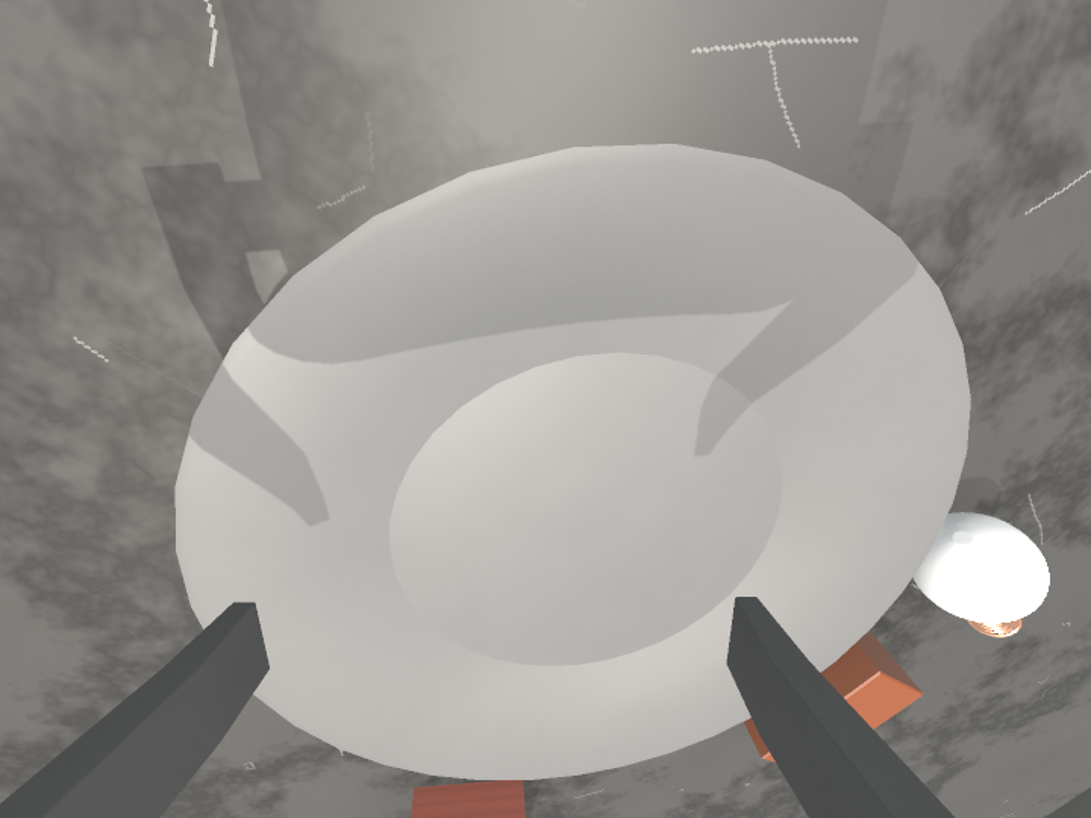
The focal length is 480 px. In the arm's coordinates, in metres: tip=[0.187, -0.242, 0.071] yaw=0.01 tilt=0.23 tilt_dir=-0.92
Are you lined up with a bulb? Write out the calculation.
Bulb: at (984, 573)
Spot straight below the gripper: (487, 495)
Offset right in the image ≈ 0.157 m
Offset up in the image ≈ -0.032 m
Image right, in the arm's axes = (cos(yaw), sin(yaw)) = (cos(0.01), sin(0.01)) = (1.000, 0.010)
Image up, in the arm's axes = (-sin(yaw), cos(yaw)) = (-0.010, 1.000)
Move = offset right × image right + offset up × image up = 0.157 × (1.000, 0.010) + (-0.032) × (-0.010, 1.000) = (0.157, -0.030) m
New position = tip + move = (0.187, -0.242) + (0.157, -0.030) = (0.344, -0.272) m
Length of the move = √(0.157² + (-0.030)²) = 0.160 m
Lined up (within 0.02 m)? 0.160 ≥ 0.02, so no
